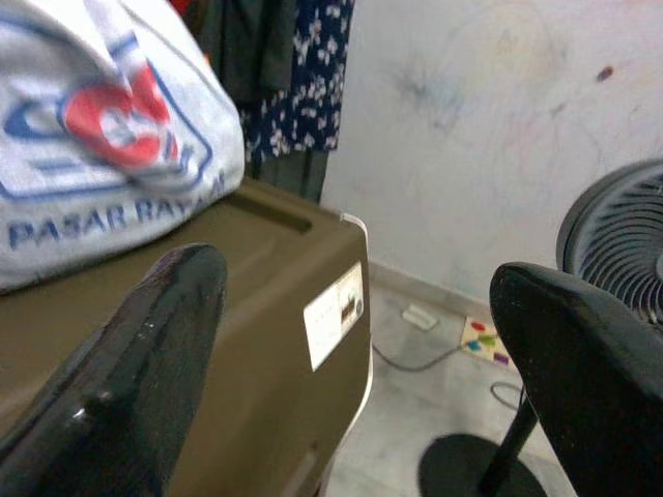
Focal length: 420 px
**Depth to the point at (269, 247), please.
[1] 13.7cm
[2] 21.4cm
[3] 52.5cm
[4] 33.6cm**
4

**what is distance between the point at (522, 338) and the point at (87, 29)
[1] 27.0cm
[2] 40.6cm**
1

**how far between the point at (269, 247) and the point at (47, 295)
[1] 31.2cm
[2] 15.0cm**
2

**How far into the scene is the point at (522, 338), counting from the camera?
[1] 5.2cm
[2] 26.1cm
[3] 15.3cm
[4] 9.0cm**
4

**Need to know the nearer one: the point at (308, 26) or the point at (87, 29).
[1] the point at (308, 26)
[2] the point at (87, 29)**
2

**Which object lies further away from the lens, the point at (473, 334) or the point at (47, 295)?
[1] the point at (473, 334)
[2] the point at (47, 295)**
1

